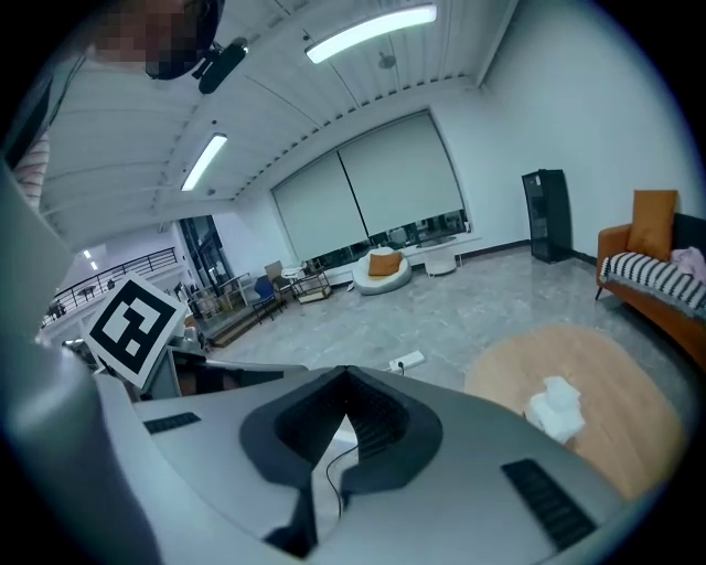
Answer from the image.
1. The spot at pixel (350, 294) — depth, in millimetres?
It's 2804 millimetres away.
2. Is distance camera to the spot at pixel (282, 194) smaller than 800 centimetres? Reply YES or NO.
YES
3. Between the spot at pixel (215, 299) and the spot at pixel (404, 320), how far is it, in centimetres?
Just about 493.4 centimetres.
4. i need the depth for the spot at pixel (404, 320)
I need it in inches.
Approximately 59.3 inches.
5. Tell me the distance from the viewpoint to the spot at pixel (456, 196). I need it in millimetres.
The spot at pixel (456, 196) sits about 2277 millimetres away.
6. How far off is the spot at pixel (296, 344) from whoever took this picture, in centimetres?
177.1 centimetres, roughly.
